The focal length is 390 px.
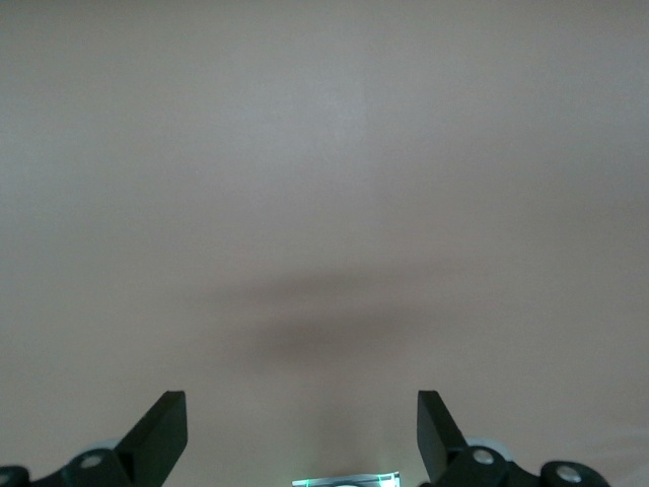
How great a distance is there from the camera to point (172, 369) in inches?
25.84

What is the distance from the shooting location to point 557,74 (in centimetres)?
58.4

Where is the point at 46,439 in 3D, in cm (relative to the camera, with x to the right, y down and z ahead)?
(-48.6, 33.1, 67.2)

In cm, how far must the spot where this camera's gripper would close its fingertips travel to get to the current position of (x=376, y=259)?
47.8

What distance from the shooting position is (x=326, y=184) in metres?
0.612

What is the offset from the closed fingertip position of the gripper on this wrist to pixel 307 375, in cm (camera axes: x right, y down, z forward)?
(-2.3, 15.3, 49.6)

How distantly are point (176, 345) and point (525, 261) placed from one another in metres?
0.588

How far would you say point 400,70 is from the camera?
1.911ft

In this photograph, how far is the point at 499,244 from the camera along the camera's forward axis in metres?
0.628

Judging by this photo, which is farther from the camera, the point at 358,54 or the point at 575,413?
the point at 575,413

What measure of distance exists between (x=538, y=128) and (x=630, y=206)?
0.196 metres

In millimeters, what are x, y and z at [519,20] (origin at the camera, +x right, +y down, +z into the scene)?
(282, -333, 571)

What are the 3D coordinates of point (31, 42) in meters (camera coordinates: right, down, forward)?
(-0.431, -0.300, 0.570)

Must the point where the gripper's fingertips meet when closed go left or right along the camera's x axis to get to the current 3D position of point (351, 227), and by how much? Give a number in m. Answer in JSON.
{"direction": "right", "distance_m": 0.048}

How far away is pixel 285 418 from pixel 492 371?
359 mm

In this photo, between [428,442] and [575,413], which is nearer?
[428,442]

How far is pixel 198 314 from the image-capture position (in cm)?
64.3

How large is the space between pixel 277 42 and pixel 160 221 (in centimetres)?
32.5

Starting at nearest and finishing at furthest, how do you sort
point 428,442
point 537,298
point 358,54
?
point 428,442, point 358,54, point 537,298

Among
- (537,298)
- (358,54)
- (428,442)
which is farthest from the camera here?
(537,298)

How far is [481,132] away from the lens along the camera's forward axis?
599 millimetres

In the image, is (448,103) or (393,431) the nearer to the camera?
(448,103)

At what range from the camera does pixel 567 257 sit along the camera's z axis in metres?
0.630

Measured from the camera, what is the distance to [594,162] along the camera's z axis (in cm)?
60.6

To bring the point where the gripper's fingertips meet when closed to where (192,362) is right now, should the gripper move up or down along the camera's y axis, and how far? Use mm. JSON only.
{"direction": "down", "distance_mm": 130}

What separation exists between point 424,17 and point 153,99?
0.419 metres

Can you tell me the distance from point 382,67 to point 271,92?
17.0 cm
